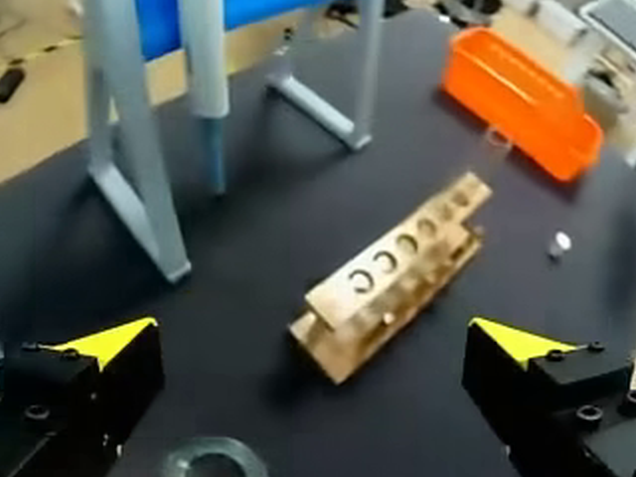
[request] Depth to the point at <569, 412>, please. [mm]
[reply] 71 mm.
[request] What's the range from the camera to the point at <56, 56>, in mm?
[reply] 1554 mm.
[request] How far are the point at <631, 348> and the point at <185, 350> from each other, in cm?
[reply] 56.0 cm.
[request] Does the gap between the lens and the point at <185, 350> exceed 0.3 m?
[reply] Yes.
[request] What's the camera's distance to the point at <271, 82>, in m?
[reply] 0.560 m.
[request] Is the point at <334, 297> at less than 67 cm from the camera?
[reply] Yes.
